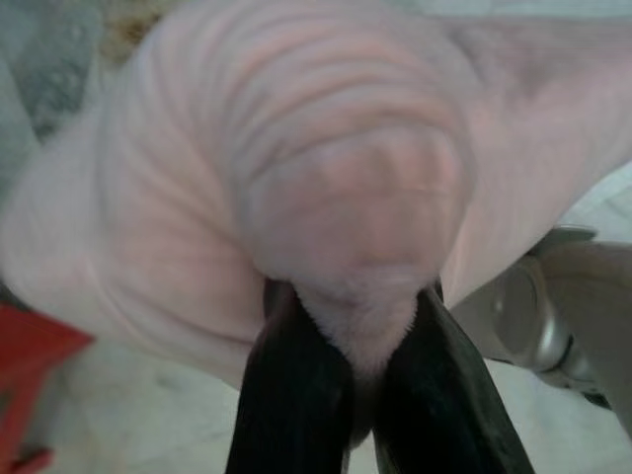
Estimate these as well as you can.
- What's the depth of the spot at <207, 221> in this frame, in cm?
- Roughly 10.0 cm from the viewpoint.
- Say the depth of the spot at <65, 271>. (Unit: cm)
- 11.9 cm, roughly.
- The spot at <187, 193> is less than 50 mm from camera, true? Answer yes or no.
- no
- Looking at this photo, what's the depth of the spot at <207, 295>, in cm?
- 10.4 cm, roughly.
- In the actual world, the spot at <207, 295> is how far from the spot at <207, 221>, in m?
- Around 0.019 m, point to point.
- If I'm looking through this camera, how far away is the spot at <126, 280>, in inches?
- That's 4.3 in.
